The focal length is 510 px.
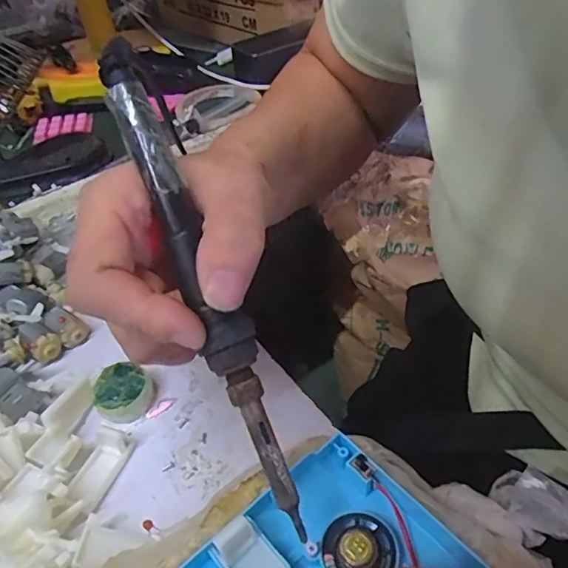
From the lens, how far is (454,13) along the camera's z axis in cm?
22.5

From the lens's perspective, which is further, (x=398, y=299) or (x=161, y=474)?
(x=398, y=299)

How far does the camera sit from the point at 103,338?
34.7 cm

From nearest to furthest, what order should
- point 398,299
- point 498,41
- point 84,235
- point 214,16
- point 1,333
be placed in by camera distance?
point 84,235
point 498,41
point 1,333
point 214,16
point 398,299

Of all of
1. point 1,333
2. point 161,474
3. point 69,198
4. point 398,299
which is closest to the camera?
point 161,474

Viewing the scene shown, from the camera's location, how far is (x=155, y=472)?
0.879 feet

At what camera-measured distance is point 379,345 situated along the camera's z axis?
100.0 cm

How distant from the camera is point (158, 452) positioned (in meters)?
0.275

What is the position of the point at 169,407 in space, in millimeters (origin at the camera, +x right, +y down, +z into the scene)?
(-67, 72, 296)

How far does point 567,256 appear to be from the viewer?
19.5 cm

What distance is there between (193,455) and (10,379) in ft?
0.399

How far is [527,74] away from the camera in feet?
0.638

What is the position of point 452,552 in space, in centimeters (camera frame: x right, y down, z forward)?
(6.7, 10.7, 20.2)

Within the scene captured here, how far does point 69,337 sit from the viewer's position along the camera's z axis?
1.076 ft

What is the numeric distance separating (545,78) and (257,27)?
55.2 centimetres

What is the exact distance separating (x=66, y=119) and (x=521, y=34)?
501 mm

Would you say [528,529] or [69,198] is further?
[69,198]

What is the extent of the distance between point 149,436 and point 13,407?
77 mm

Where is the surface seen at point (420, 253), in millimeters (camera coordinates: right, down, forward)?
(241, -54, 895)

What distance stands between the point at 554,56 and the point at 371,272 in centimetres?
62.8

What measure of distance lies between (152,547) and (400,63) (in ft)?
0.941

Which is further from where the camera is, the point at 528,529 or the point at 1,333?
the point at 1,333

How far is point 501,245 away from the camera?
0.720ft
